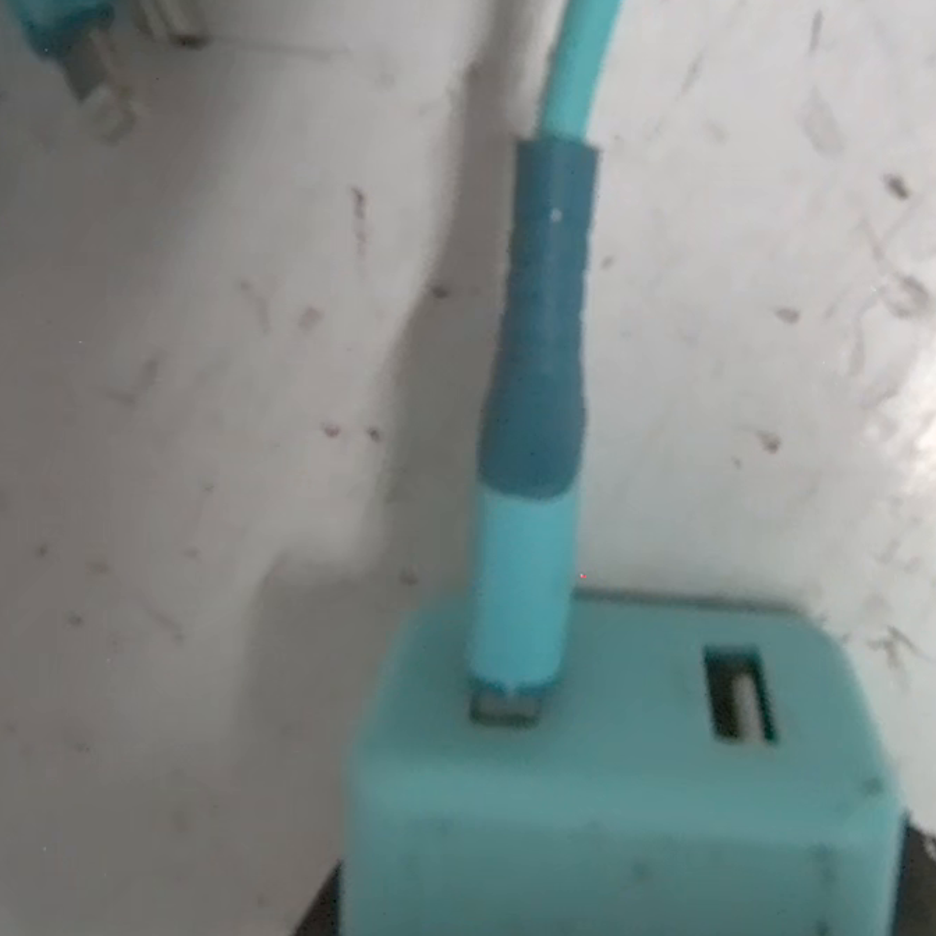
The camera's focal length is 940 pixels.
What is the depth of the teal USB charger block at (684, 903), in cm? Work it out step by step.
True size ≈ 3.9 cm
Edges: (340, 903), (893, 903)
Apparent size = 893 − 340 = 553 px
Distance = focal length × true size / apparent size = 940 × 3.9 / 553 = 6.6 cm
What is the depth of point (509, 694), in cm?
6.9
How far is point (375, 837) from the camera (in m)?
0.066
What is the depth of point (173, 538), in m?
0.089
